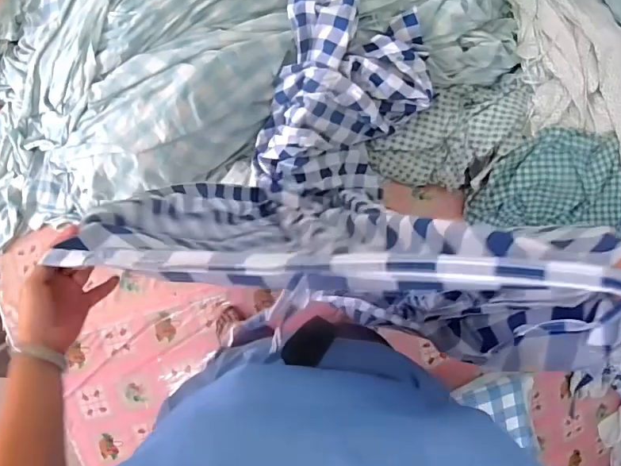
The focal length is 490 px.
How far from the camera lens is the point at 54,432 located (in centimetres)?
41.1

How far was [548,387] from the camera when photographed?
136.3 cm

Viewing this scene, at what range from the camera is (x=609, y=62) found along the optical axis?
1173 millimetres

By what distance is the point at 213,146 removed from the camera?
1.17 m

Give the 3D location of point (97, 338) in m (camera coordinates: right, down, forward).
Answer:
(-0.606, 0.288, 1.262)

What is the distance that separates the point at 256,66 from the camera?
111.5cm

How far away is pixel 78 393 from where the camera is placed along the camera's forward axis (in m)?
1.24

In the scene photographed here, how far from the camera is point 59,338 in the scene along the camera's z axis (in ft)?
1.48

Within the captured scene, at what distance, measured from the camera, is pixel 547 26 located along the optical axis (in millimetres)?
1244

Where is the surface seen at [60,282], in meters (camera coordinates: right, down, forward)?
(-0.271, 0.049, 0.475)

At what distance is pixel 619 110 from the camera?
1.18 m

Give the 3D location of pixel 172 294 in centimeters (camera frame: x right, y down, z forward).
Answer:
(-38.2, 16.6, 129.9)
